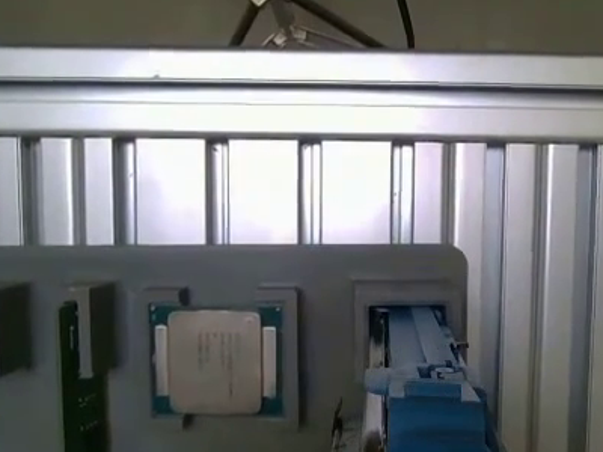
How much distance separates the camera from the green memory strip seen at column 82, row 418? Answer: 9.4 inches.
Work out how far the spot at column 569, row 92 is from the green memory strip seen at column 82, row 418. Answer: 9.4 inches.
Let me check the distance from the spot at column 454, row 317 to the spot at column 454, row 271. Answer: 0.7 inches.
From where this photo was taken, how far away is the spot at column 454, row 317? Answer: 9.4 inches.
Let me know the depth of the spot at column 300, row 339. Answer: 9.7 inches.
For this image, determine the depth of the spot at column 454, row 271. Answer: 9.6 inches.
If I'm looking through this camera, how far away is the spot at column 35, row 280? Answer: 10.0 inches.
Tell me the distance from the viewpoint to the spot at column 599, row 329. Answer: 9.7 inches.
